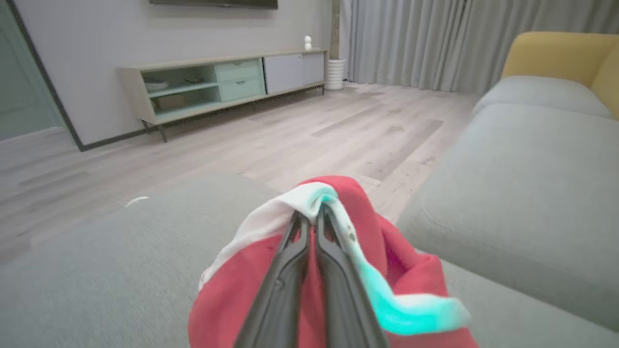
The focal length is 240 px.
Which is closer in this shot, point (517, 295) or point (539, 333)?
point (539, 333)

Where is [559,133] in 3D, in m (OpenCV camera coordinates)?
(0.759, -0.184, 0.690)

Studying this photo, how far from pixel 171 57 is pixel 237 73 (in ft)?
1.68

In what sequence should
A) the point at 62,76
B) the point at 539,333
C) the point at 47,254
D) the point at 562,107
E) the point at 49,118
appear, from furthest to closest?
the point at 49,118, the point at 62,76, the point at 562,107, the point at 47,254, the point at 539,333

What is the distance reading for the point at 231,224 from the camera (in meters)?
0.38

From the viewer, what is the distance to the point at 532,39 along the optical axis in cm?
176.5

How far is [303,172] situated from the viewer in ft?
4.27

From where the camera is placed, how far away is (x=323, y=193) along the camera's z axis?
0.10 m

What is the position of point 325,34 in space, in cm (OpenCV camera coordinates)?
(19.6, -202.7, 299.2)

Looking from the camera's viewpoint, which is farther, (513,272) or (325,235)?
(513,272)

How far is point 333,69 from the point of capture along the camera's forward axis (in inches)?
116.19

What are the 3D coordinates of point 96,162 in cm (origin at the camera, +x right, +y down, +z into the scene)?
(-139.0, -20.7, 150.9)

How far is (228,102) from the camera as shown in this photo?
198.9 centimetres

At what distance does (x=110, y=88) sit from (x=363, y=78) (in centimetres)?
311.0

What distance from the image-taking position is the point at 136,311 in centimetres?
25.1

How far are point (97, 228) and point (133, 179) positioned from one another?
1107 mm

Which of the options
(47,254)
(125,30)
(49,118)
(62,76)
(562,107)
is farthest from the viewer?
(49,118)

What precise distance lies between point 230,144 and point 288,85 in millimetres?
1100

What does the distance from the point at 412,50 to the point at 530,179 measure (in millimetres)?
3254

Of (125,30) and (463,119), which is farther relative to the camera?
(463,119)

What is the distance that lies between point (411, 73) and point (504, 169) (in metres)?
3.19

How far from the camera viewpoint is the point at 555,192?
43.4cm

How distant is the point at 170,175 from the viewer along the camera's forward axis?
4.332 ft
